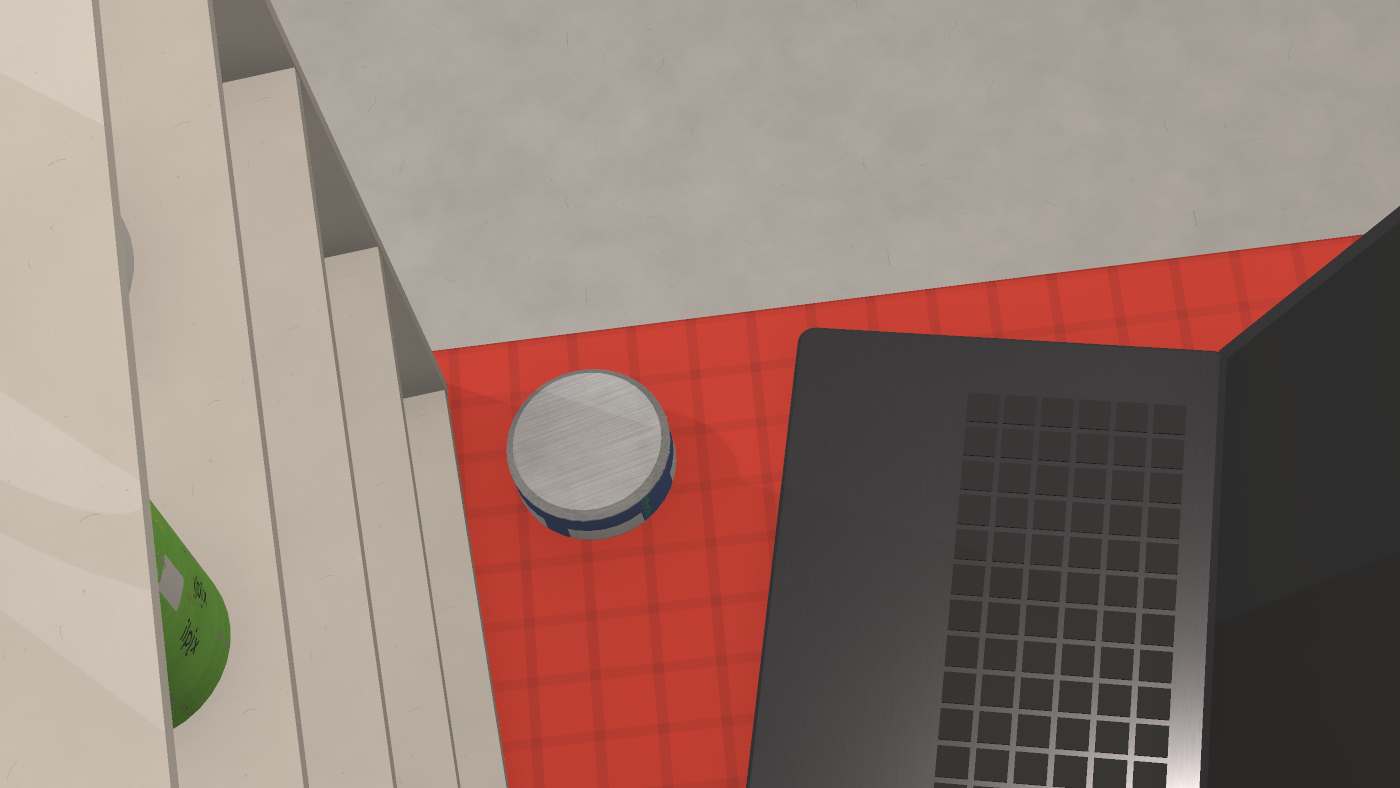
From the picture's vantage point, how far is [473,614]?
1414 millimetres

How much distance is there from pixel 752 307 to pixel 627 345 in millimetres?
823

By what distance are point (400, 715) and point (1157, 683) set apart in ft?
1.247

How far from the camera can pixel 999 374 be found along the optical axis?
1.433m

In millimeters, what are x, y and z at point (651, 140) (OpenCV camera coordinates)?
(-42, -217, 2374)

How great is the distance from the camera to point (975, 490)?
140.8cm

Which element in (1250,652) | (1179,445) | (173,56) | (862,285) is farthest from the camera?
(862,285)

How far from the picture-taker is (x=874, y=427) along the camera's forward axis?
142.9 cm

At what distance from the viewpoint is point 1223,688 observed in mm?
1329

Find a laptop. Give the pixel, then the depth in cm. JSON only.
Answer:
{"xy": [1094, 556], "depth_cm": 138.5}

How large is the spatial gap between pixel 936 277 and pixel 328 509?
49.51 inches

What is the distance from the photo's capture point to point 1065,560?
54.59 inches

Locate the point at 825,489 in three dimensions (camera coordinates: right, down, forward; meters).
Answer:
(0.064, 0.049, 1.417)

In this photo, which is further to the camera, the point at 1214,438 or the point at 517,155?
the point at 517,155

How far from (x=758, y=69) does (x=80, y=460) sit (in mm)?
1693

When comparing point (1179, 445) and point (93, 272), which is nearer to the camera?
point (93, 272)

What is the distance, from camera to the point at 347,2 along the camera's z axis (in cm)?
246.9

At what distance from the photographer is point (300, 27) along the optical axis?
246.3 centimetres
